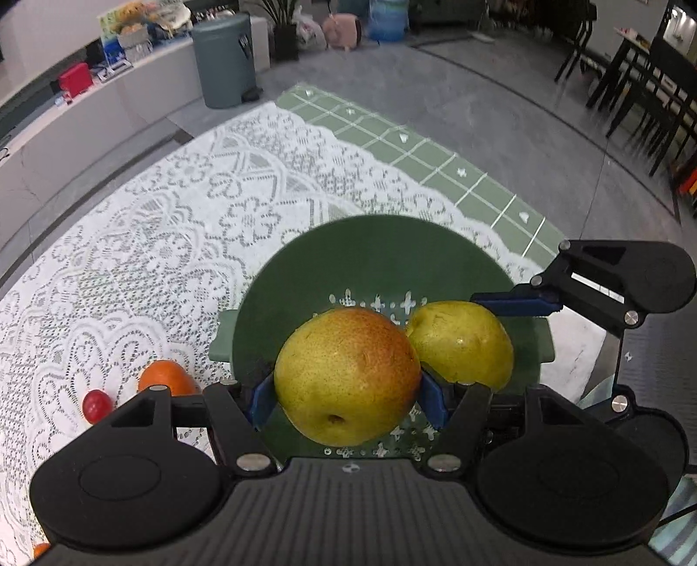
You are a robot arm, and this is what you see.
Which one is less deep in the scene, the surface at (105,267) or the small red fruit at pixel (96,405)? small red fruit at pixel (96,405)
please estimate depth for the dark green colander bowl at pixel (375,253)
Report lengths in cm. Just the number. 25.8
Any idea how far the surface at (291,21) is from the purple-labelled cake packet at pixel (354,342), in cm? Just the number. Not in the image
Give the pixel coordinates of the green checked cloth. (436,152)
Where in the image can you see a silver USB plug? No silver USB plug visible
